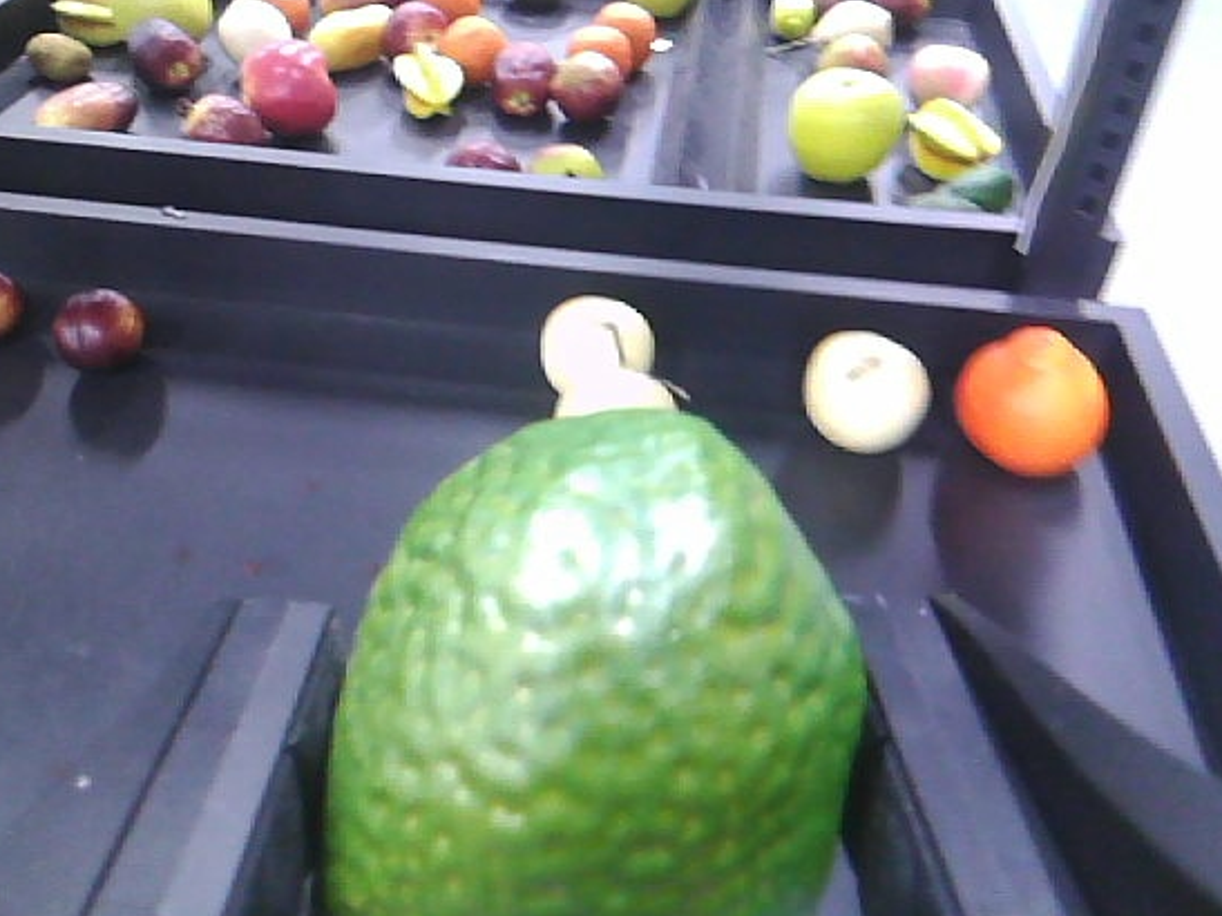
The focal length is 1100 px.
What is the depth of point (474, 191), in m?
0.97
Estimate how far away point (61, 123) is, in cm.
108.5
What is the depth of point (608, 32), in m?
1.25
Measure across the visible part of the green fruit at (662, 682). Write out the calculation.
Real size ≈ 5.0 cm
Opposite edges: (347, 682), (863, 682)
Size in pixels = 863 - 347 = 516 px
